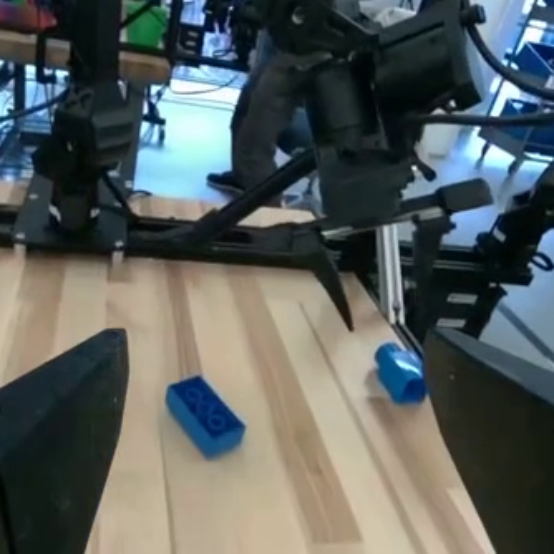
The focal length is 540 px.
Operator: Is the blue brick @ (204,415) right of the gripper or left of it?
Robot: Left!
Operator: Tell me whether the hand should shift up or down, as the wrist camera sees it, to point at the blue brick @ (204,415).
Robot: Looks like down.
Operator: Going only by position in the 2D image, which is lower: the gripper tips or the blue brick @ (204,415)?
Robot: In the 2D image, the blue brick @ (204,415) appears lower than the gripper tips.
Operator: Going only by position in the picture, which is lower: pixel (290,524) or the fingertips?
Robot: In the picture, pixel (290,524) appears lower than the fingertips.
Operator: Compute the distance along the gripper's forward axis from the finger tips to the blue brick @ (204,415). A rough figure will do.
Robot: Looks like 25 centimetres.
